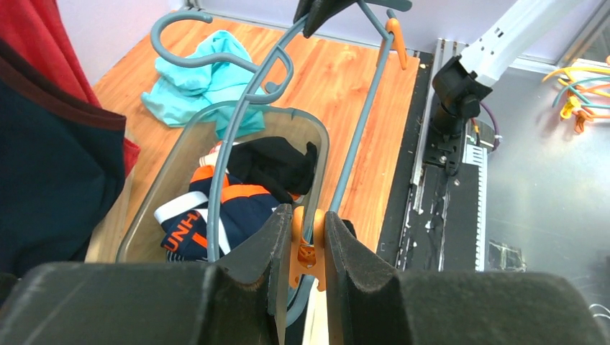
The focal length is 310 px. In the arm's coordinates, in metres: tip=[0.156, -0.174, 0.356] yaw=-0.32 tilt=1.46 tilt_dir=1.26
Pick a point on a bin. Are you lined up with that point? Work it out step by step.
Bin: at (155, 196)
Spot straight below the gripper: (318, 324)
Offset right in the image: about -0.244 m
Offset up in the image: about 0.156 m
Image right, in the arm's axes = (cos(yaw), sin(yaw)) = (cos(-0.32), sin(-0.32)) = (0.949, -0.315)
Image up, in the arm's axes = (-sin(yaw), cos(yaw)) = (0.315, 0.949)
Move = offset right * image right + offset up * image up = -0.244 * (0.949, -0.315) + 0.156 * (0.315, 0.949) = (-0.182, 0.225) m
Goal = tip + move = (0.156, -0.174) + (-0.182, 0.225) = (-0.026, 0.051) m
Distance to move = sqrt((-0.182)^2 + 0.225^2) = 0.289 m
Lined up (within 0.02 m)? 0.289 >= 0.02, so no
